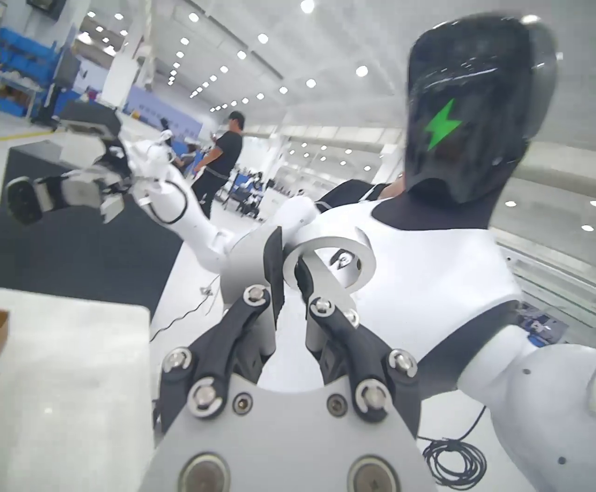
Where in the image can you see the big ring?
(366, 263)

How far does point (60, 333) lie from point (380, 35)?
5983 millimetres

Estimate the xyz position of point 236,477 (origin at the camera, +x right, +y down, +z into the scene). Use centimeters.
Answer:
(-1.2, 5.0, 4.5)

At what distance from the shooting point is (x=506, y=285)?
0.760 feet

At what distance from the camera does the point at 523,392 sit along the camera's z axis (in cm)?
18.8

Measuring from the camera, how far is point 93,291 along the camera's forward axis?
1100mm

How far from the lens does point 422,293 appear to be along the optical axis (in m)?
0.23

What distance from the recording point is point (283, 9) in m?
4.34

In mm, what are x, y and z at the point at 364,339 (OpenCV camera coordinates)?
(26, 32, 77)

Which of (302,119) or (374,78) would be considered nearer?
(374,78)

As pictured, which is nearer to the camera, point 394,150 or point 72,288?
point 72,288

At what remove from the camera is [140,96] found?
19.460 feet

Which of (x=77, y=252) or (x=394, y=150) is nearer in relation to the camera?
(x=77, y=252)

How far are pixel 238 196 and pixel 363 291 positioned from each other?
5.91 m

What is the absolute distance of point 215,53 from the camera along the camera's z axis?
21.911 feet

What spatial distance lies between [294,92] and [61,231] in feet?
26.35

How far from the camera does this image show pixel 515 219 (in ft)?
18.84

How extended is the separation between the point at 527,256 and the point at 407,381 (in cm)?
874.5
